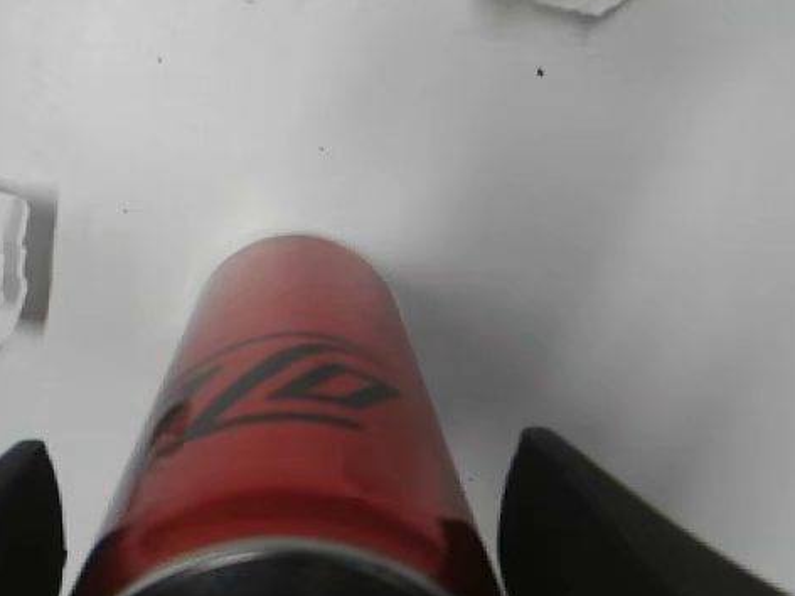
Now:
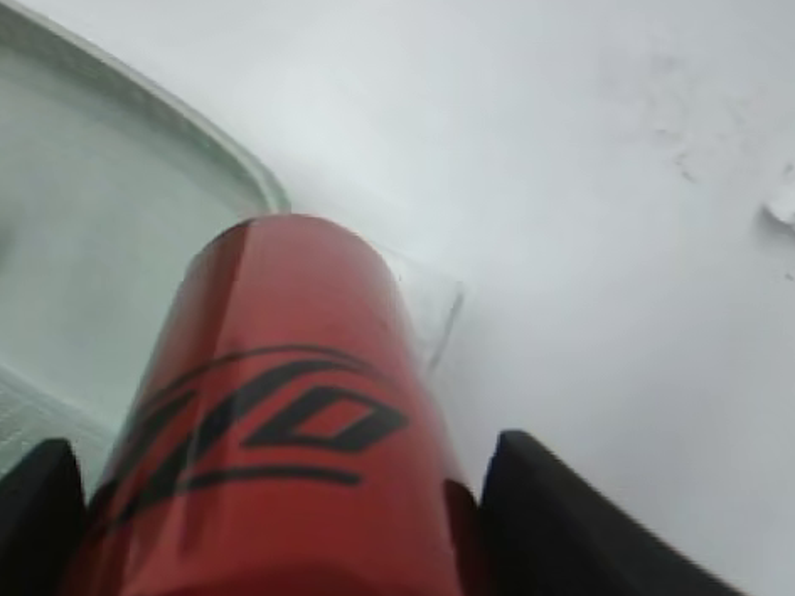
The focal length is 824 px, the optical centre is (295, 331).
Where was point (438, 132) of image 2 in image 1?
out of view
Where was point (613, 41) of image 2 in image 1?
out of view
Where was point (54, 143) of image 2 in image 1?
out of view
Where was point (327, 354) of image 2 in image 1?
moved
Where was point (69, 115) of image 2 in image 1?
out of view
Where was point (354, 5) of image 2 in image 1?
out of view
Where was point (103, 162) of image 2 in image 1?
out of view
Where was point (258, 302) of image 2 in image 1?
moved
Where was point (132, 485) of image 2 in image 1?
on the gripper
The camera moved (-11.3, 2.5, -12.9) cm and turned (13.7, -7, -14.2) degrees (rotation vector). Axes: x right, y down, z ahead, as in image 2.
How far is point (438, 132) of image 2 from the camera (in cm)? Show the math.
In image 1: out of view, so can't triangulate
Depth by eye: about 35.0 cm
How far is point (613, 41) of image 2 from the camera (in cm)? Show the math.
In image 1: out of view, so can't triangulate
Depth by eye: about 33.2 cm
